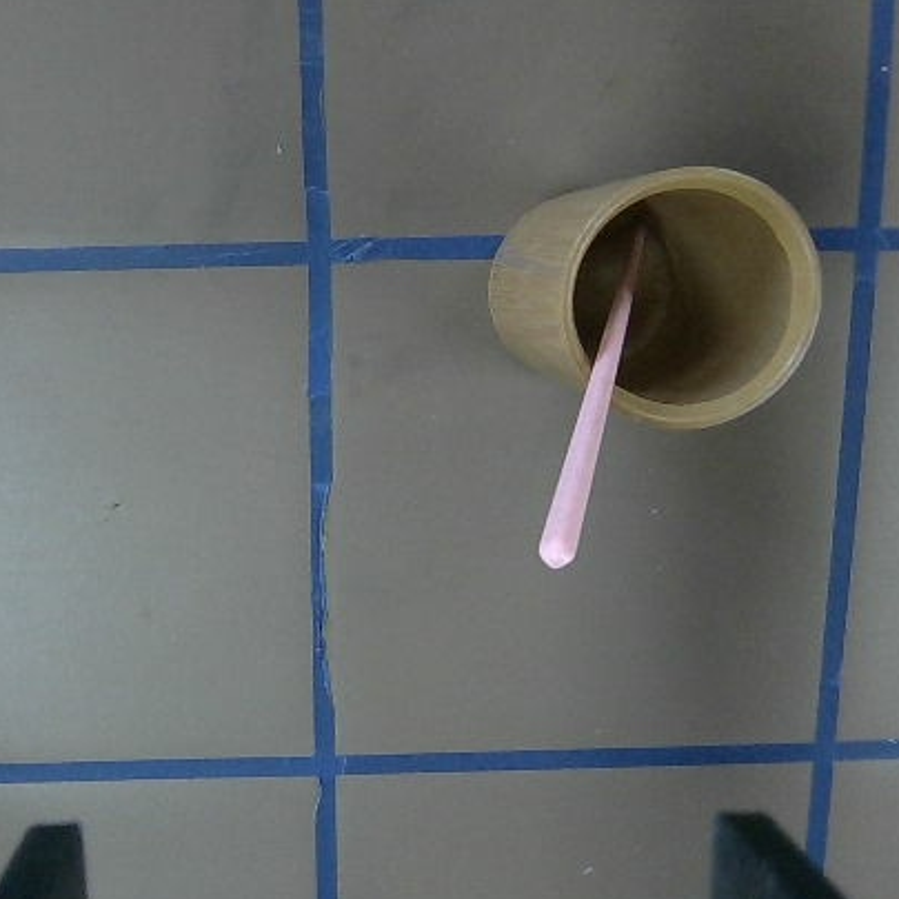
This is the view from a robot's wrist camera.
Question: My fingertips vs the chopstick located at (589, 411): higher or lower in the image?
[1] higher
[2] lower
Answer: [2] lower

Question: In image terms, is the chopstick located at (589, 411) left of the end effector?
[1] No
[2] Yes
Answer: [1] No

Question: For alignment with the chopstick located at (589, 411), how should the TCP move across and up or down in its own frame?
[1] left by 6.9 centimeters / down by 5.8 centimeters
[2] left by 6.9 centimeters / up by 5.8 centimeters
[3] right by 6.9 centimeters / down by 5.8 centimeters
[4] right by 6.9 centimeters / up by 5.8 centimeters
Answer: [4] right by 6.9 centimeters / up by 5.8 centimeters

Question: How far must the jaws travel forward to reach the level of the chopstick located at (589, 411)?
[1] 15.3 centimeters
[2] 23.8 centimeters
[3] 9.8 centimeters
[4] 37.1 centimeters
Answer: [1] 15.3 centimeters

